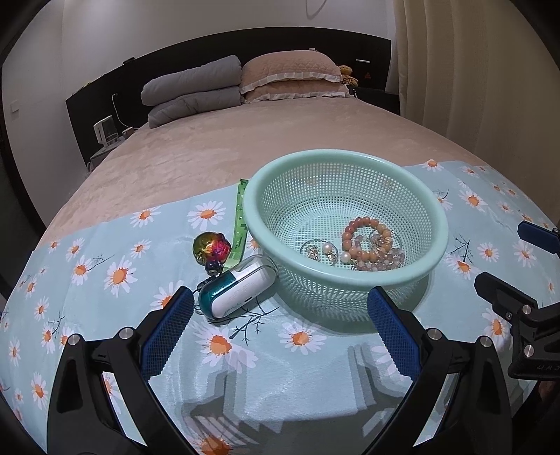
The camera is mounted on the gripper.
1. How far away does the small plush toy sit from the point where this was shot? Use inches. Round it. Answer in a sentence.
In camera coordinates, the small plush toy has a depth of 54 inches.
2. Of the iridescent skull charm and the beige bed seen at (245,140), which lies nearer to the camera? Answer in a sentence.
When the iridescent skull charm and the beige bed are compared by distance to the camera, the closer is the iridescent skull charm.
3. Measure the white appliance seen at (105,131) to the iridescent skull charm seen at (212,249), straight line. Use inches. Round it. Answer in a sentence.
Measured point to point, the white appliance and the iridescent skull charm are 65 inches apart.
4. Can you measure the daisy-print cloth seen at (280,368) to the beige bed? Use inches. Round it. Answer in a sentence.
The straight-line distance between the daisy-print cloth and the beige bed is 21 inches.
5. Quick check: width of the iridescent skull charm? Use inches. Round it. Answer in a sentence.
The iridescent skull charm is roughly 2 inches across.
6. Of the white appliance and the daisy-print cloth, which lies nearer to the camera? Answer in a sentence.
Between the white appliance and the daisy-print cloth, the one more in the foreground is the daisy-print cloth.
